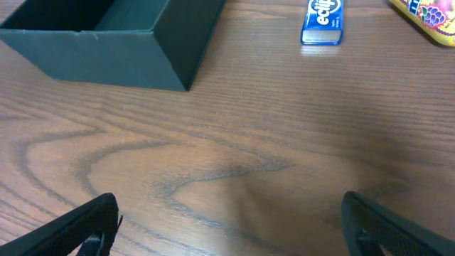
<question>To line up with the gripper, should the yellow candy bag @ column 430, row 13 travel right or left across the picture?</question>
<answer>left</answer>
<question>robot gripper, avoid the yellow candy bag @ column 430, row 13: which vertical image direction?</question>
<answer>down</answer>
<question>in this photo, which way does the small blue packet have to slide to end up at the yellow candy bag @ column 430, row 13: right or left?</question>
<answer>right</answer>
